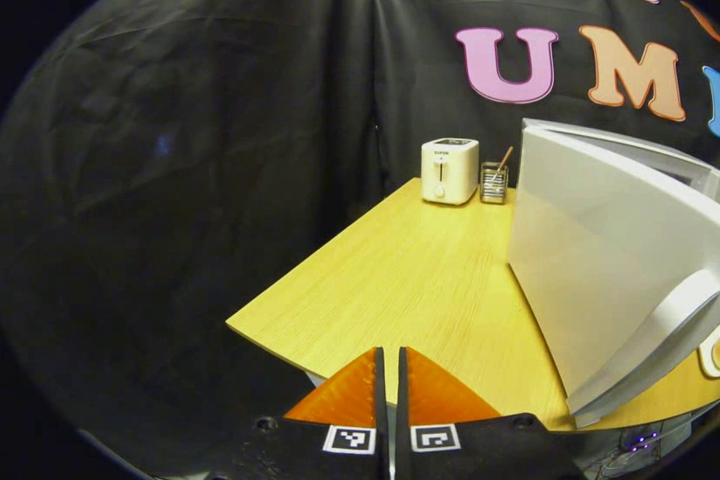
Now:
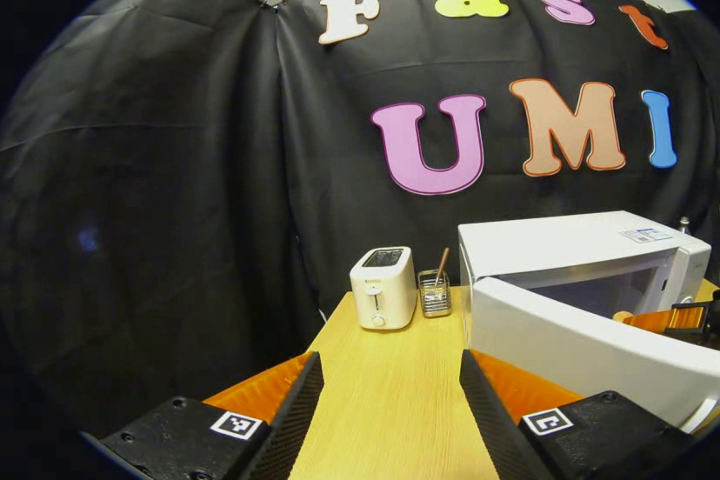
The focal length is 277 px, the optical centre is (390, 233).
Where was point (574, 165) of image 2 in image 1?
[636, 104]
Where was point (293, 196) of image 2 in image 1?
[379, 91]
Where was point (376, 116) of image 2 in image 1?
[459, 35]
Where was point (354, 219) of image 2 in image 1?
[432, 115]
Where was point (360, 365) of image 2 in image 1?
[412, 226]
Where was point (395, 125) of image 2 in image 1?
[476, 43]
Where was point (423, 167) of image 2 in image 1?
[498, 78]
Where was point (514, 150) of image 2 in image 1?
[581, 79]
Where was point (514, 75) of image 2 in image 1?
[584, 22]
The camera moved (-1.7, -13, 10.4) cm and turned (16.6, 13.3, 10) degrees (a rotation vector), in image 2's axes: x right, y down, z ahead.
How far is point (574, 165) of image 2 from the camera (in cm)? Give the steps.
In image 1: (636, 104)
Lens distortion: too large to triangulate
Depth: about 60.0 cm
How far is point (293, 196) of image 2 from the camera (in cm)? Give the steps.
In image 1: (379, 91)
Lens distortion: too large to triangulate
Depth: about 77.5 cm
